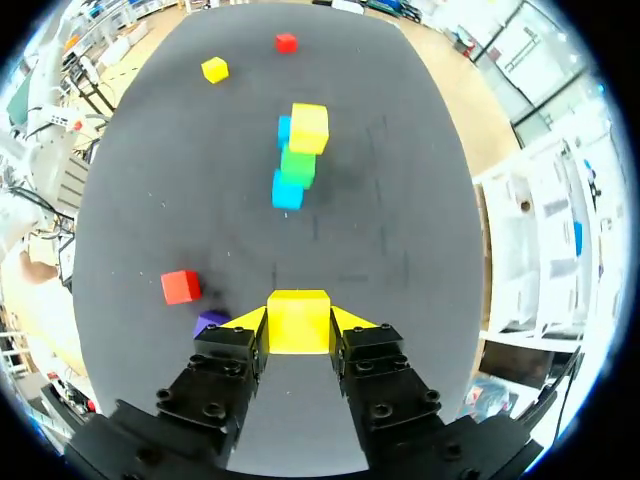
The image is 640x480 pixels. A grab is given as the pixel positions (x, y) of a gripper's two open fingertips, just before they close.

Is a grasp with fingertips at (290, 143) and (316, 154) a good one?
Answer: No

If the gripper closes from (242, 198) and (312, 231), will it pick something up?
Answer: No

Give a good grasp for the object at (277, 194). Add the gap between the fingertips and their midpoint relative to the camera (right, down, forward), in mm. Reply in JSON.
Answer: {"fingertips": [[271, 146], [331, 164]], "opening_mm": 57, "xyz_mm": [-5, -71, 183]}

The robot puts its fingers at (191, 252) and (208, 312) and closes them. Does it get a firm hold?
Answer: No

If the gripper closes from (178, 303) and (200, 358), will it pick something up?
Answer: No

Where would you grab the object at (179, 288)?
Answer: [[182, 257], [191, 314]]

